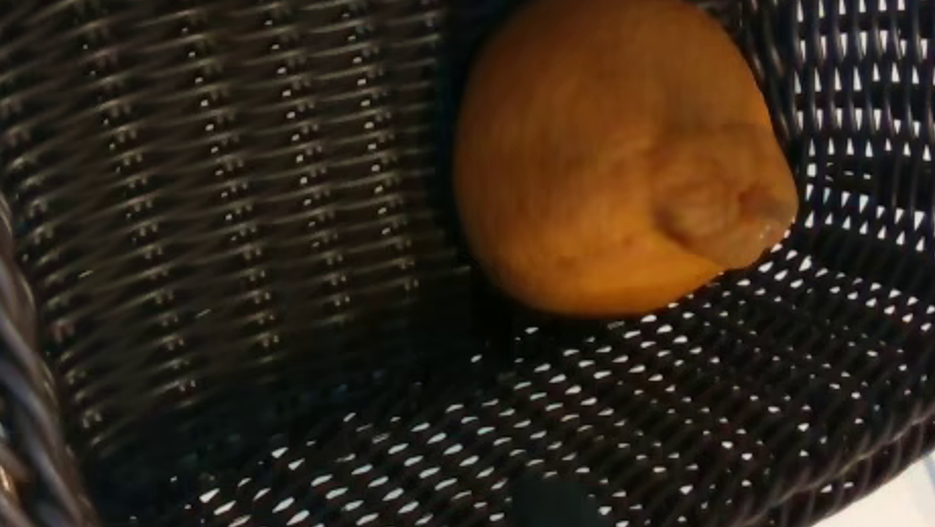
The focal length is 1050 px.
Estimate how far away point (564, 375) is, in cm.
19.3
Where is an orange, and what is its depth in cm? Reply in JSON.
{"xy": [616, 151], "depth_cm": 16.6}
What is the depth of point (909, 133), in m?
0.20
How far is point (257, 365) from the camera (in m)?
0.18
